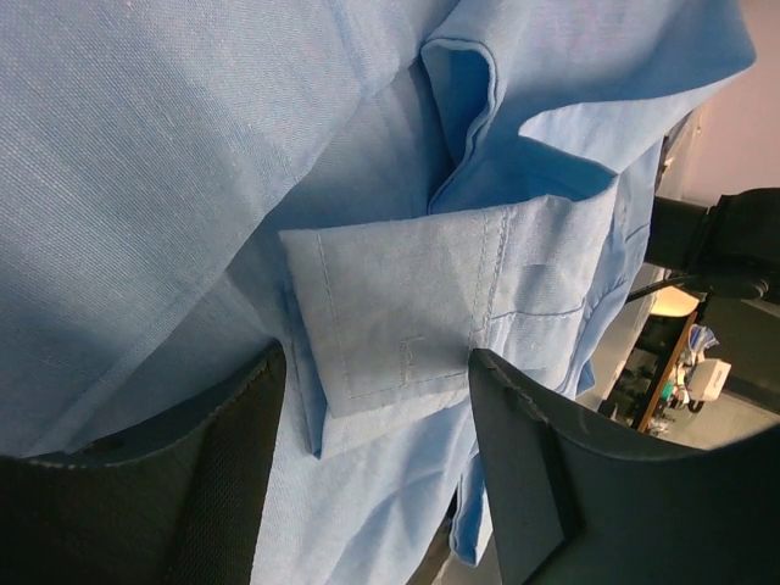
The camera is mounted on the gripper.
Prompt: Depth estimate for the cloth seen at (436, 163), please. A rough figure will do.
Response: About 17 cm

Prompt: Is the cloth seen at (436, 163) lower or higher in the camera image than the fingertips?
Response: Higher

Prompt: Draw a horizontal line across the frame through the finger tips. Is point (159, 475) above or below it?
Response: Below

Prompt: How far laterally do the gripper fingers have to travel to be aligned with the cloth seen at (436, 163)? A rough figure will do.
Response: Right 2 cm

